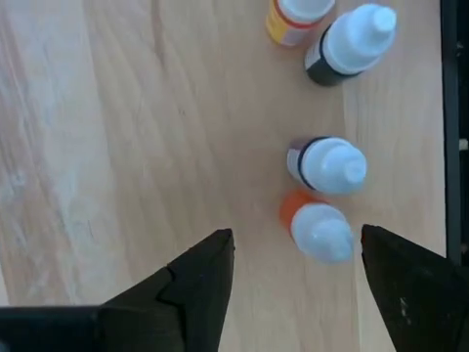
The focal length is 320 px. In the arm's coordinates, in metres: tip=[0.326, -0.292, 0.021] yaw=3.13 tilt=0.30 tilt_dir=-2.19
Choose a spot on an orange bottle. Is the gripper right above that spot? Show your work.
Orange bottle: pixel (319, 230)
Where the gripper would land: (295, 234)
Error right in the picture ~ 0.002 m
Error up in the picture ~ 0.006 m
Picture right, in the arm's axes = (cos(yaw), sin(yaw)) = (cos(3.13), sin(3.13)) = (-1.000, 0.012)
Picture up, in the arm's axes = (-sin(yaw), cos(yaw)) = (-0.012, -1.000)
Move = error right * picture right + error up * picture up = 0.002 * (-1.000, 0.012) + 0.006 * (-0.012, -1.000) = (-0.002, -0.006) m
New position = tip + move = (0.326, -0.292) + (-0.002, -0.006) = (0.324, -0.298) m
Length of the move = sqrt((-0.002)**2 + (-0.006)**2) = 0.006 m
Lined up (within 0.02 m)? 0.006 < 0.02, so yes
